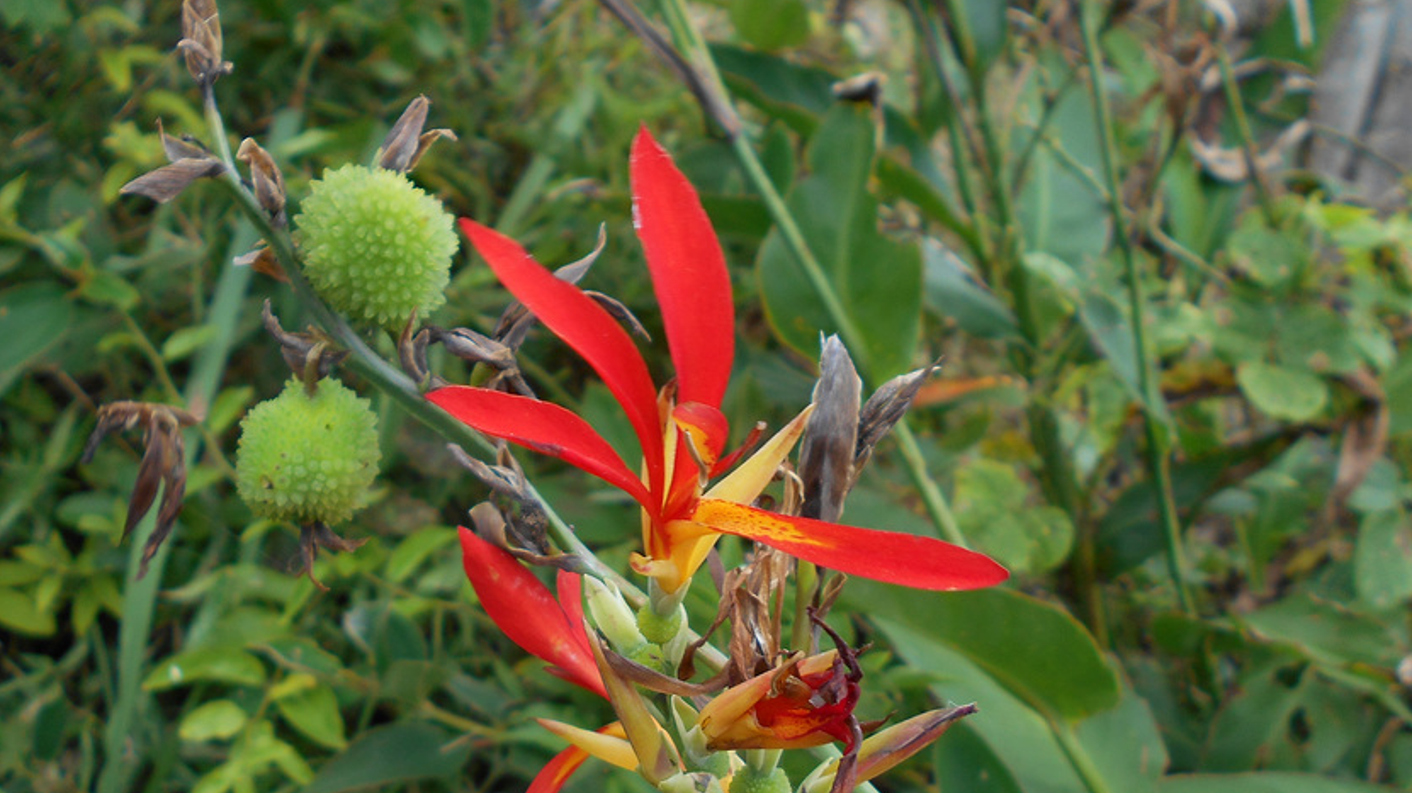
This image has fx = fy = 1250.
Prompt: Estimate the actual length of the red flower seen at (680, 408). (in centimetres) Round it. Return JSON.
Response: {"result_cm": 9}

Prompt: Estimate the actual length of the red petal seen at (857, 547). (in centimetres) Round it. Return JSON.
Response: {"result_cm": 4}

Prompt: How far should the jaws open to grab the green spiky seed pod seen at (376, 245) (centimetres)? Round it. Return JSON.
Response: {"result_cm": 3}

